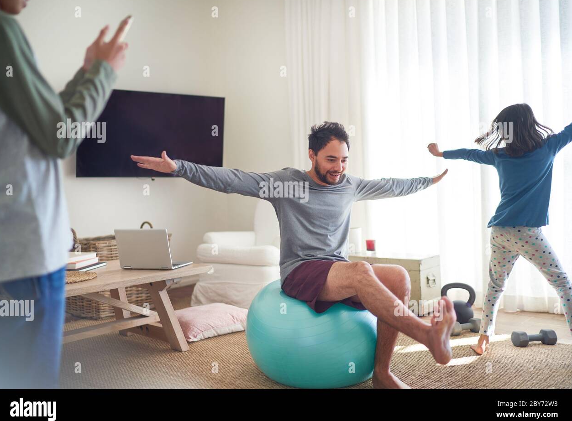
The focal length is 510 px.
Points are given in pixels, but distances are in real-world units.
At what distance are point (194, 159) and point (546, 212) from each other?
2.90 meters

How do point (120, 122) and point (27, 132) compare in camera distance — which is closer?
point (27, 132)

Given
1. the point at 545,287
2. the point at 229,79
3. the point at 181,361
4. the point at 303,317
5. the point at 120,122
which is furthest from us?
the point at 229,79

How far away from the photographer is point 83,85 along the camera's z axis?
105 cm

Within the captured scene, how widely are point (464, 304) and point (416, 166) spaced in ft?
4.05

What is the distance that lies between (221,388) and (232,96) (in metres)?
3.35

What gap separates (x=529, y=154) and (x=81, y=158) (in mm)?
3143

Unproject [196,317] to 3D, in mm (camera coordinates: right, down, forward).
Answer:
(-552, 662, 3123)

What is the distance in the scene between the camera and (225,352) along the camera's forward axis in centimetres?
275

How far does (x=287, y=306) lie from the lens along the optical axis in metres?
2.15

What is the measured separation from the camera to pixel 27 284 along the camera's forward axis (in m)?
1.01

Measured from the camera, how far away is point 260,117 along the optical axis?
16.0ft

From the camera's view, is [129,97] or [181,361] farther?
[129,97]

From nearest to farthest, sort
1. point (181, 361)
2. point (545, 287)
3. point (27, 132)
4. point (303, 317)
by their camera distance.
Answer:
point (27, 132), point (303, 317), point (181, 361), point (545, 287)

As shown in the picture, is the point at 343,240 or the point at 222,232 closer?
the point at 343,240

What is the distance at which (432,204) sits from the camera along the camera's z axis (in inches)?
152

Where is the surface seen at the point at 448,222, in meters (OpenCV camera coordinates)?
(1.19, 0.09, 3.74)

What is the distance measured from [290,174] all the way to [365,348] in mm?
869

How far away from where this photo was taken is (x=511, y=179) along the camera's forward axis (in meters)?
2.55

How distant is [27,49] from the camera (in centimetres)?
96

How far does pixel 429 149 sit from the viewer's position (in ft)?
9.22

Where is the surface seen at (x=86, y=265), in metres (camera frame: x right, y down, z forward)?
(-1.09, 0.30, 2.77)

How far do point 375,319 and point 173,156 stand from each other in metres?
2.70
